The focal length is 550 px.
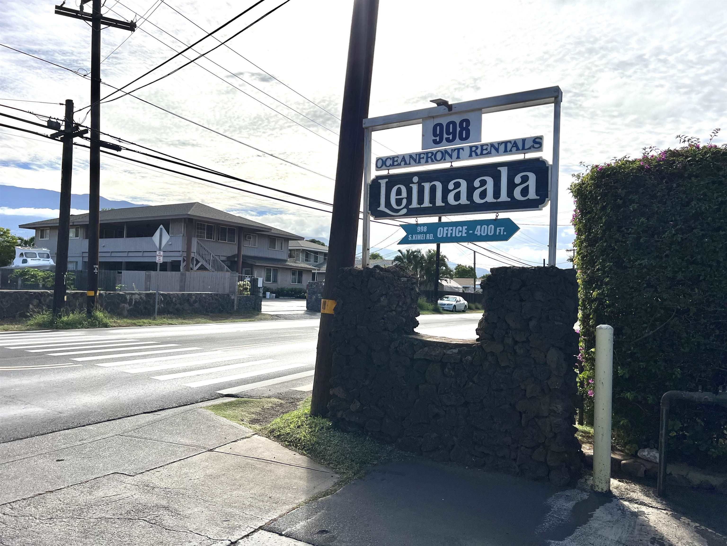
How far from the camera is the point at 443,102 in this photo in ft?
20.2

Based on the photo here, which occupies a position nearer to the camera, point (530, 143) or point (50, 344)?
point (530, 143)

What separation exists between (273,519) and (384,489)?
1067 millimetres

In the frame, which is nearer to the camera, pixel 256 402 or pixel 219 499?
pixel 219 499

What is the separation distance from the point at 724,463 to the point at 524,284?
8.25 feet

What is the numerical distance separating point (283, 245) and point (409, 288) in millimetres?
42975

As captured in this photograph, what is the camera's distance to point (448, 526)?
4.07m

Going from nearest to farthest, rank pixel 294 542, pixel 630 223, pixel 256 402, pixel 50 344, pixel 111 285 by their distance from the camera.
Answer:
pixel 294 542 → pixel 630 223 → pixel 256 402 → pixel 50 344 → pixel 111 285

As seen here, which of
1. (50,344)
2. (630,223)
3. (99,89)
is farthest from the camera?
(99,89)

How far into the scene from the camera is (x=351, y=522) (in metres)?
4.10

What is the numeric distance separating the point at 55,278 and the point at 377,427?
18281mm

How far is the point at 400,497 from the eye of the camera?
461 centimetres

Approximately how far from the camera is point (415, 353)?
5711 mm

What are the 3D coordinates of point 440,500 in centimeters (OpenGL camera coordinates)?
(63, -187, -454)

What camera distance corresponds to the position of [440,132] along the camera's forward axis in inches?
245

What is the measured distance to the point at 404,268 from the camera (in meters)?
6.53

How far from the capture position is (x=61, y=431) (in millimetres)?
6422

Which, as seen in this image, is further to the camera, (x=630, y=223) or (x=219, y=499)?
(x=630, y=223)

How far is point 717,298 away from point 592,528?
2393 millimetres

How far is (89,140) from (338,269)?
619 inches

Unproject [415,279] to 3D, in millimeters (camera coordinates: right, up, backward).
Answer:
(611, -80, -6508)

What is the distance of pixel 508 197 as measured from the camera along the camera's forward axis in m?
5.72

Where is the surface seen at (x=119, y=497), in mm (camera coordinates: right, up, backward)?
(-1967, -1801, -4438)
